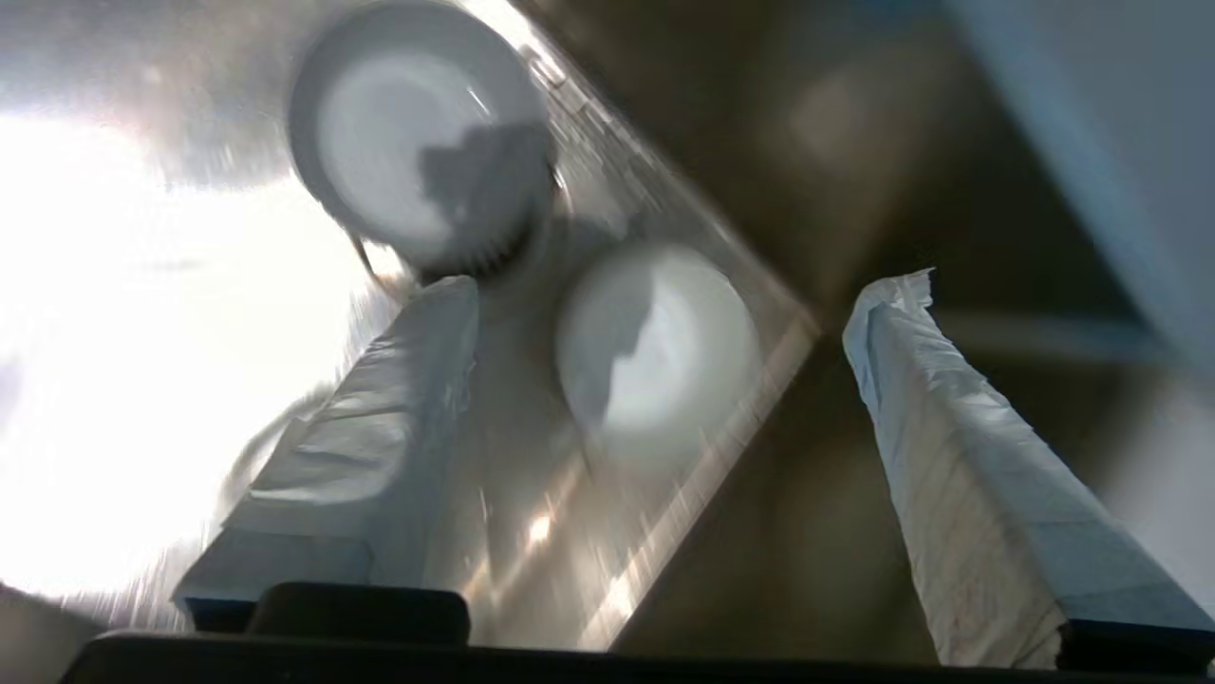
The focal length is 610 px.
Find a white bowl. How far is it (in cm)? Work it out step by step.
Pixel: (656, 329)
Opposite edges: (573, 414), (734, 291)
Span in the image = sqrt((734 - 573)**2 + (414 - 291)**2) = 203 px
True span ~ 12.2 cm
Distance = focal length * true span / span in the image = 610 * 12.2 / 203 = 36.7 cm
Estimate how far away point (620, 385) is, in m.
0.367
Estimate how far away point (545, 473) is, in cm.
37.0
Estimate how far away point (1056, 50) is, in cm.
19.0
